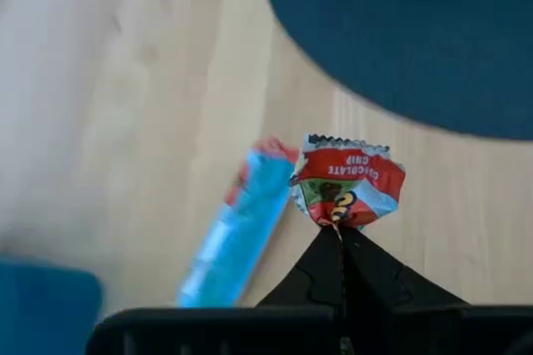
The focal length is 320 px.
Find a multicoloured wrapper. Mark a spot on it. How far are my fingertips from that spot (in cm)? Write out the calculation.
Where the fingertips would meet: at (335, 235), depth ≈ 11.0 cm
Multicoloured wrapper: at (345, 183), depth ≈ 9.9 cm
Ahead = object depth - fingertip depth = 9.9 - 11.0 = -1.1 cm
Right of the fingertips ≈ 0.2 cm
Down from the fingertips ≈ -1.8 cm
Distance = √(ahead² + right² + down²) = √((-1.1)² + 0.2² + (-1.8)²) = 2.1 cm
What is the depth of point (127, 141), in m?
0.232
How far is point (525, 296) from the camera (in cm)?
16.5
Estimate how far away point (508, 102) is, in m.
0.193
